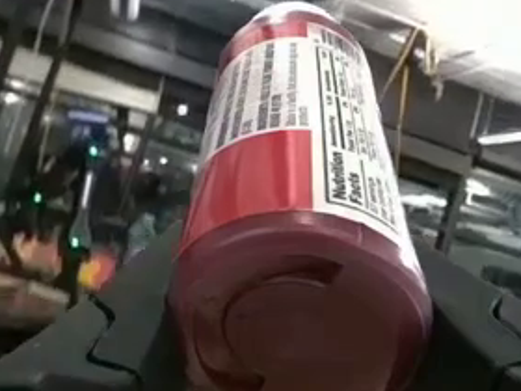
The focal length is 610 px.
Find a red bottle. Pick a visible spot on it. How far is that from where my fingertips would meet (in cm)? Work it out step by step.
Where the fingertips would meet: at (290, 250), depth ≈ 10.9 cm
Red bottle: at (302, 246), depth ≈ 7.4 cm
Ahead = object depth − fingertip depth = 7.4 − 10.9 = -3.5 cm
Right of the fingertips ≈ -0.2 cm
Down from the fingertips ≈ -0.6 cm
Straight-line distance = √(ahead² + right² + down²) = √((-3.5)² + (-0.2)² + (-0.6)²) = 3.6 cm
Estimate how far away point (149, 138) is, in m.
3.915
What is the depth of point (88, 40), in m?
4.293
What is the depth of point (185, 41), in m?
4.442
